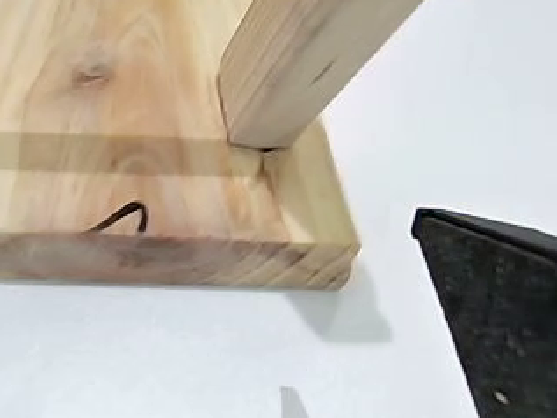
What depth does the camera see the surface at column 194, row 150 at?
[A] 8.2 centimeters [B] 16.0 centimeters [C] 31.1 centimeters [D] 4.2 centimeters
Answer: [B] 16.0 centimeters
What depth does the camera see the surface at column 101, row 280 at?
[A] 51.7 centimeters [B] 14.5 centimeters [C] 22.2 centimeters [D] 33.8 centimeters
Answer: [B] 14.5 centimeters
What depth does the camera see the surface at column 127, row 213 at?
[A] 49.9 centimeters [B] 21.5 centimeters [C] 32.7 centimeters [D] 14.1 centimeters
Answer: [D] 14.1 centimeters
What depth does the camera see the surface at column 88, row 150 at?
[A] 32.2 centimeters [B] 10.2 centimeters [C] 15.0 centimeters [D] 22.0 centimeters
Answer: [C] 15.0 centimeters
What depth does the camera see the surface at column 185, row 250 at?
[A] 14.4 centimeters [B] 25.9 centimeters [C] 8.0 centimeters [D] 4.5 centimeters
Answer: [A] 14.4 centimeters
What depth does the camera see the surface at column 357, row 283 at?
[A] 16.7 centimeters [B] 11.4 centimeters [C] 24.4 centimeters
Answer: [A] 16.7 centimeters
